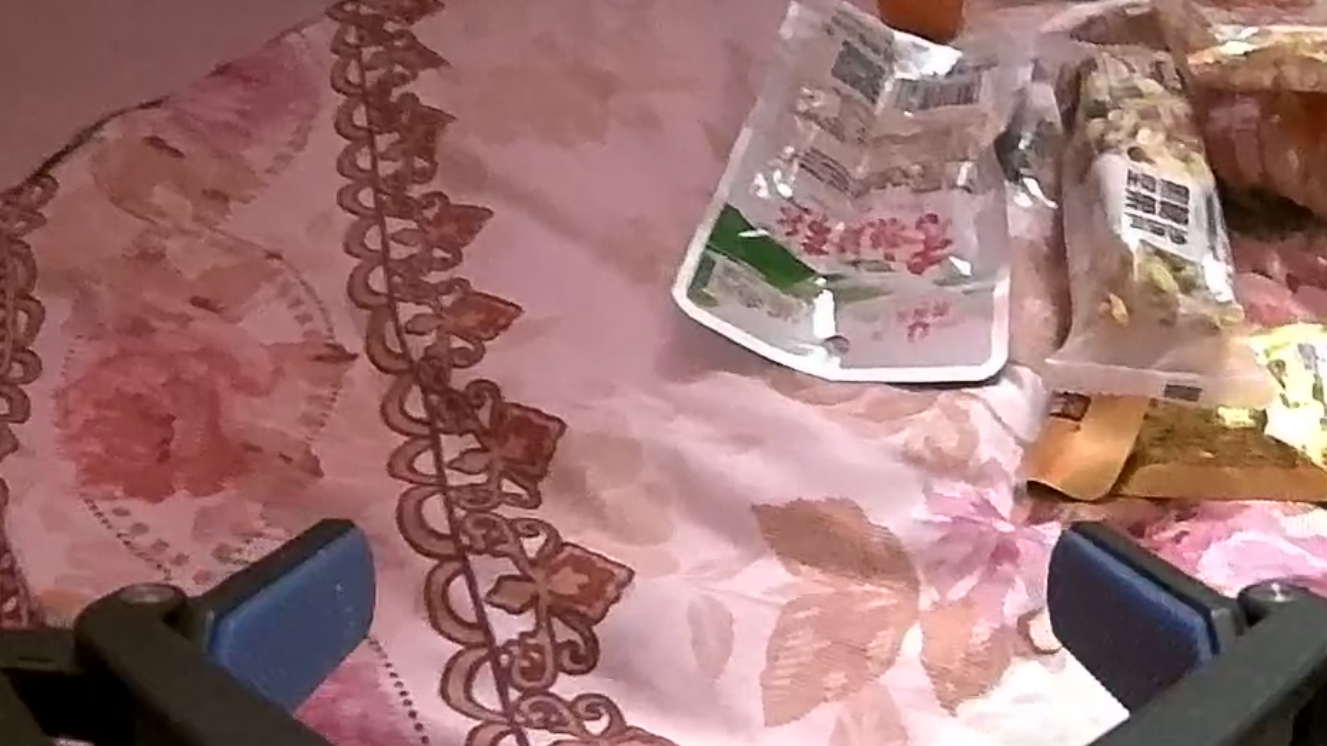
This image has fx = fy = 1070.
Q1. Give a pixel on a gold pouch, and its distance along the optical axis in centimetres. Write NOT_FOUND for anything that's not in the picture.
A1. (1263, 427), 25.0 centimeters

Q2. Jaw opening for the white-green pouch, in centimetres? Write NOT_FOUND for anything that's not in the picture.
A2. 8.9 centimeters.

